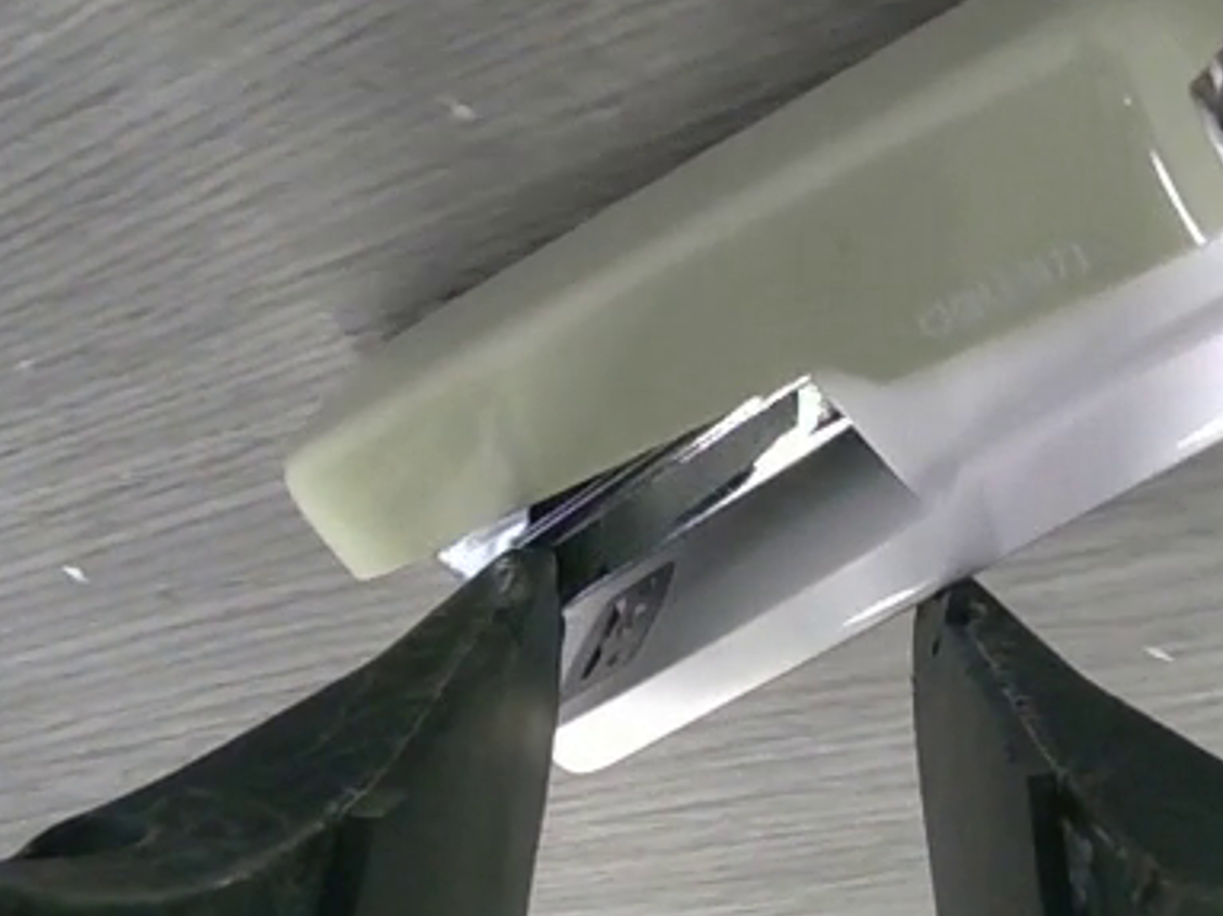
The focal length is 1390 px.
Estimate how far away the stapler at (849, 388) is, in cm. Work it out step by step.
Physical size: about 4.6 cm
Endpoints: (712, 150), (959, 579)
Size in pixels = sqrt((959 - 712)^2 + (579 - 150)^2) = 495 px
Distance = focal length * physical size / size in pixels = 1390 * 4.6 / 495 = 12.9 cm
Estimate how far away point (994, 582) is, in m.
0.17
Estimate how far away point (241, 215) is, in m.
0.16
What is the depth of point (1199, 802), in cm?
8.4
